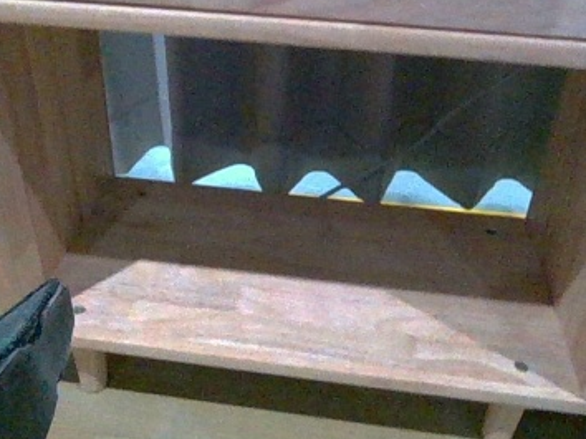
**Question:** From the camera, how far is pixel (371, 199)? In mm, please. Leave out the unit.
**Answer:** 901

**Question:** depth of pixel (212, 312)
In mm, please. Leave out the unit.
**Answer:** 722

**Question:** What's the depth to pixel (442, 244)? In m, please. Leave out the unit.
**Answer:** 0.835

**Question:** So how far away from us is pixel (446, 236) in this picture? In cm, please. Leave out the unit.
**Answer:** 85.2

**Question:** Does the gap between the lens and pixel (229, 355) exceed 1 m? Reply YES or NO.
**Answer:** NO

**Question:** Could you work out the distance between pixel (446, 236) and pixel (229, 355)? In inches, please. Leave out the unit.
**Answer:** 13.2

